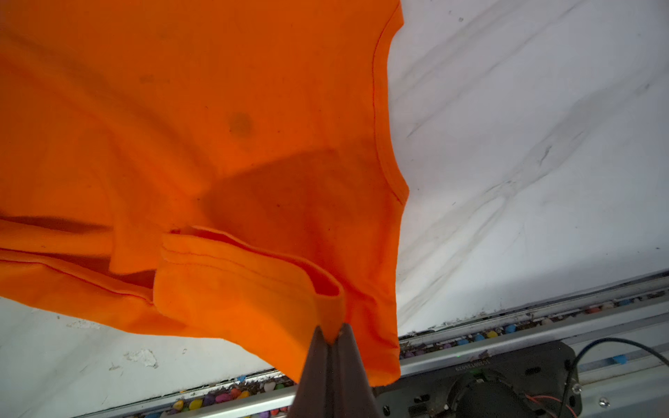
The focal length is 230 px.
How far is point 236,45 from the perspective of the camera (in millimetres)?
200

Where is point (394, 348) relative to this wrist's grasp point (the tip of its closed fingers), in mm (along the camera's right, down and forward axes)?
(58, 72, 121)

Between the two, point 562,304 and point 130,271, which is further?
point 562,304

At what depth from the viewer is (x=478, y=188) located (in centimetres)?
22.4

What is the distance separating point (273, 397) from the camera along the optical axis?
0.23 m

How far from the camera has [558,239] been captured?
231 mm

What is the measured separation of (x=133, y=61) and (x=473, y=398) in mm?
380

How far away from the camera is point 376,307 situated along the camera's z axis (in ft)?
0.69

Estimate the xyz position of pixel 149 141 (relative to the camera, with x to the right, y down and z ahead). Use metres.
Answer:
(-0.152, -0.049, 0.196)

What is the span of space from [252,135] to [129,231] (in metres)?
0.13

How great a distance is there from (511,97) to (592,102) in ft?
0.27

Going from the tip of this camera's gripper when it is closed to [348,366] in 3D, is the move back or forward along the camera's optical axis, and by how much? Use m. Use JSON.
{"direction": "back", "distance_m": 0.023}

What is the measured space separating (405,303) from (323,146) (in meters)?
0.16

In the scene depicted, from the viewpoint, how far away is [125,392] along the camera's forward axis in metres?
0.22

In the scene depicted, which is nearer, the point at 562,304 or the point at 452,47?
the point at 452,47

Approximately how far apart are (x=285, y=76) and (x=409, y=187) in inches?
5.69

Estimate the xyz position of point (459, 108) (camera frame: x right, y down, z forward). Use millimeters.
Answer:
(120, -84, 219)

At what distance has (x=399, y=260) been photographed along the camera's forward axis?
224 mm

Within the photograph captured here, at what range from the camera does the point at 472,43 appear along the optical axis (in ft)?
0.71

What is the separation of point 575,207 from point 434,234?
0.473ft

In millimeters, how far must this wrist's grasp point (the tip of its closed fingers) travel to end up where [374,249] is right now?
125

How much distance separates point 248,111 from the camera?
0.20 m

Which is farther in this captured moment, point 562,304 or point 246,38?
point 562,304

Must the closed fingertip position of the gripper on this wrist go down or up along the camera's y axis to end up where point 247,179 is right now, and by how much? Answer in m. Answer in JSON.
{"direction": "up", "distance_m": 0.072}

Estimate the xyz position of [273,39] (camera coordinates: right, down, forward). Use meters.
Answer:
(-0.050, -0.133, 0.202)
